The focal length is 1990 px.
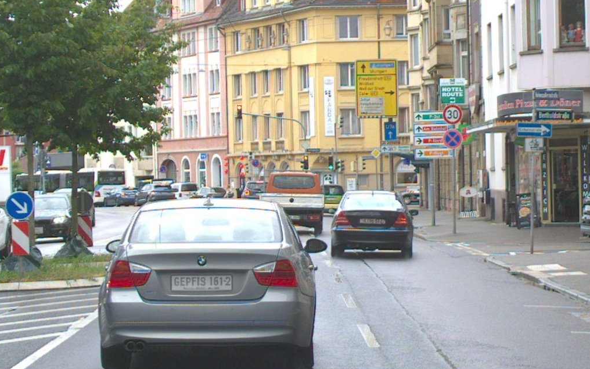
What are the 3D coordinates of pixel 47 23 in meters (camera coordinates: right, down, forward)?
(-3.76, -2.43, 30.31)

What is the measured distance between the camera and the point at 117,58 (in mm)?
31702

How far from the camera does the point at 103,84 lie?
31092 millimetres

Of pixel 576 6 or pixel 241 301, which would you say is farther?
pixel 576 6

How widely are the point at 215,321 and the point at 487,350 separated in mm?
4365

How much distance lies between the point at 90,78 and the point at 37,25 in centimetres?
151

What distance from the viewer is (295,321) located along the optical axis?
49.3 ft

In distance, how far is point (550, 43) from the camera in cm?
5760

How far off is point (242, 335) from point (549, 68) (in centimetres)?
4257

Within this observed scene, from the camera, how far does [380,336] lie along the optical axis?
65.4ft

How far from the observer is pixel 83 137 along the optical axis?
118 feet

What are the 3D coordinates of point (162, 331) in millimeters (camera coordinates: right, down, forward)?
(-1000, 1098, 14964)

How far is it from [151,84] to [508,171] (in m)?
38.3

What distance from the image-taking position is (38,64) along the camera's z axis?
1197 inches

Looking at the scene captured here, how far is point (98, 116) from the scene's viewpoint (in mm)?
36461

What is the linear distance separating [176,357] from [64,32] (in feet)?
52.0

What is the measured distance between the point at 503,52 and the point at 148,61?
38.1m

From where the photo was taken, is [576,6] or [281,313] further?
[576,6]

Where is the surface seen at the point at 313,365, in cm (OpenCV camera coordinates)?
(15, 142, 1568)

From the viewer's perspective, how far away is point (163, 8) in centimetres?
3625
